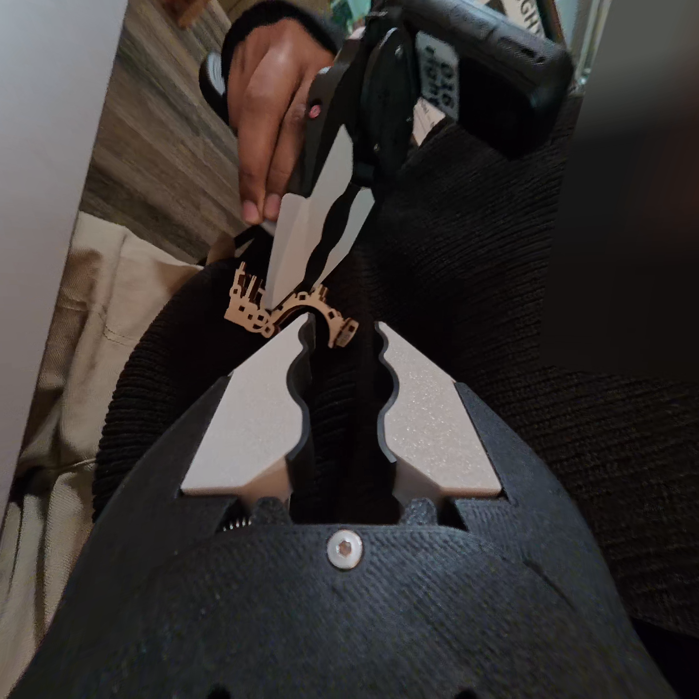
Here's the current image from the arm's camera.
Comparing how far point (x=472, y=91) and point (x=7, y=350) are from the camera, the nearer is point (x=7, y=350).
Comparing how far point (x=299, y=366) and point (x=252, y=437) are from the camera, the farther is point (x=299, y=366).
From where the picture was taken, point (x=143, y=205) is about 1.100 meters away.
From point (x=7, y=350) to point (x=472, y=91) it is 0.223 meters.
Comparing how far point (x=120, y=156) and point (x=311, y=316) are from the camera, the farther is point (x=120, y=156).
